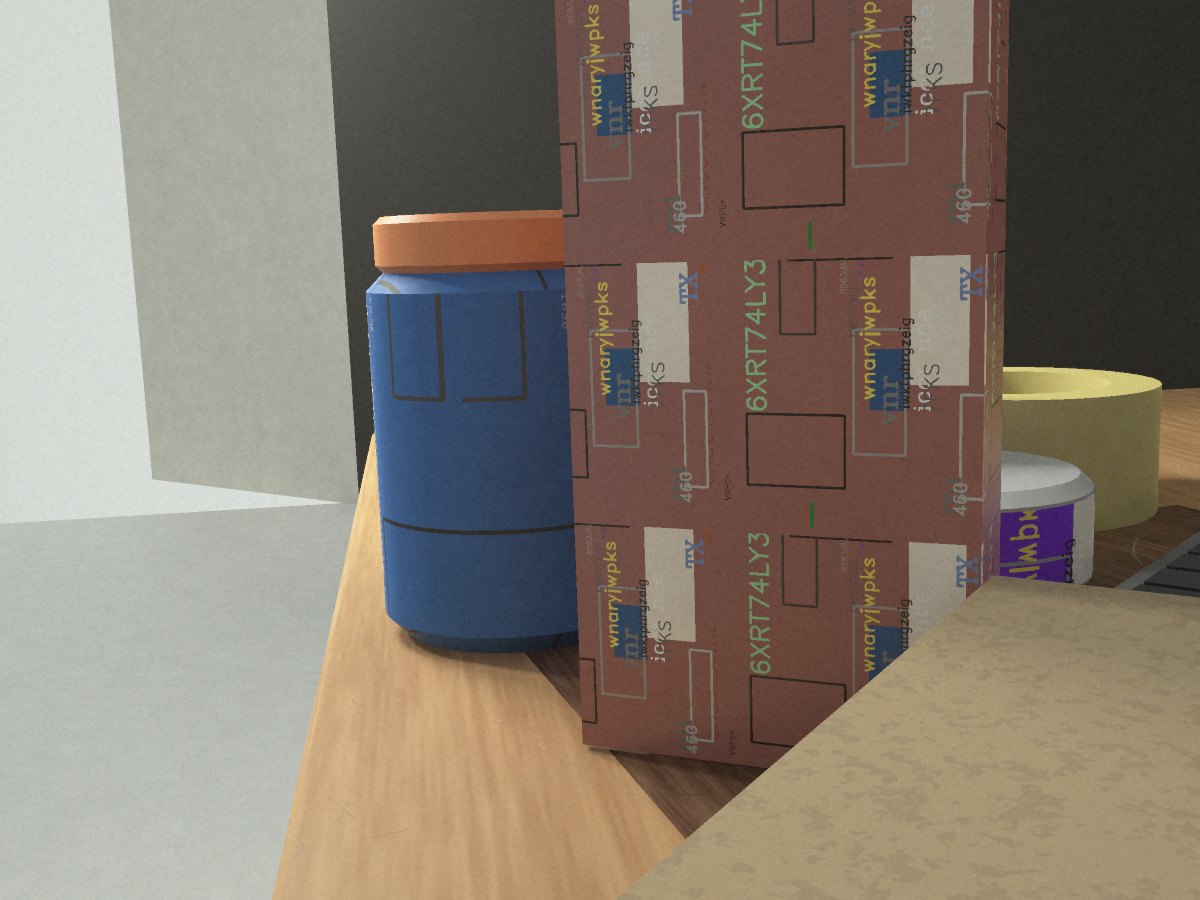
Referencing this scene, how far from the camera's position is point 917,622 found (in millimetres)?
247

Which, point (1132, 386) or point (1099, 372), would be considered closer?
point (1132, 386)

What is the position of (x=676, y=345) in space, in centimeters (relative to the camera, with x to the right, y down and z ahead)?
(1.5, -2.1, 25.7)

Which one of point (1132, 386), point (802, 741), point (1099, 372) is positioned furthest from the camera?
point (1099, 372)

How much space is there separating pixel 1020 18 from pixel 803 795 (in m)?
0.739

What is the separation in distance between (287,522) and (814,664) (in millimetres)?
4351

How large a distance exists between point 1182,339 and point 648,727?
0.676m

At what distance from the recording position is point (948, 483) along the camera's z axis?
9.47 inches

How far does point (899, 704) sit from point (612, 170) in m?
0.127

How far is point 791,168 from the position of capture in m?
0.242

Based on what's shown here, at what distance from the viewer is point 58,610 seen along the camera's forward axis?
3.450m

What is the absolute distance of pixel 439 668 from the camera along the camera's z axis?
33.6 centimetres

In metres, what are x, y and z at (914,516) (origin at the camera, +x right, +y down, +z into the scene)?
(0.059, 0.013, 0.244)

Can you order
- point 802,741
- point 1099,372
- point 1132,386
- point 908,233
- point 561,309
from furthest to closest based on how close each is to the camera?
1. point 1099,372
2. point 1132,386
3. point 561,309
4. point 908,233
5. point 802,741

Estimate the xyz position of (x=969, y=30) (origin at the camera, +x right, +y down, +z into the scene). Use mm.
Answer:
(65, -74, 226)

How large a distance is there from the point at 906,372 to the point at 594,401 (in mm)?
63

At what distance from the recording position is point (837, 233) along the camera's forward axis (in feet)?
0.790

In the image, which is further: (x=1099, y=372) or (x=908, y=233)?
(x=1099, y=372)

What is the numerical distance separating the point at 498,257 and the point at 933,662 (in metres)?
0.175

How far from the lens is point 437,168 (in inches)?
29.37

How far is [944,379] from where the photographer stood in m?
0.238

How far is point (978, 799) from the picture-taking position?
14.4cm

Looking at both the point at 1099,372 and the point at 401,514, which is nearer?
the point at 401,514
